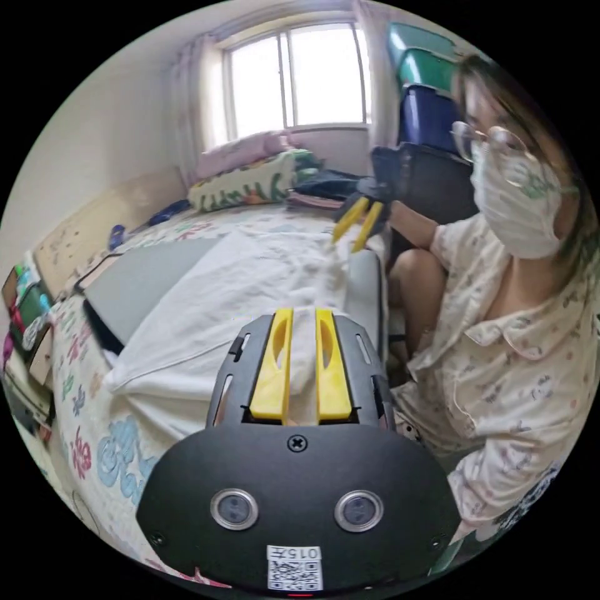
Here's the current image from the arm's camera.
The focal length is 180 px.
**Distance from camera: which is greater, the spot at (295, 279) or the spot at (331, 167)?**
spot at (331, 167)

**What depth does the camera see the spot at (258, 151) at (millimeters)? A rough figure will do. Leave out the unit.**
1095

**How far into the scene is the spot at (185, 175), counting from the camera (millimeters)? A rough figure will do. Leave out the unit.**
1940

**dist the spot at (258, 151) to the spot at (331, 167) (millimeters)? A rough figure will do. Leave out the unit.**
809

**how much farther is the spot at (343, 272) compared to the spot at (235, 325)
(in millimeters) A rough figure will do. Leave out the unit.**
106

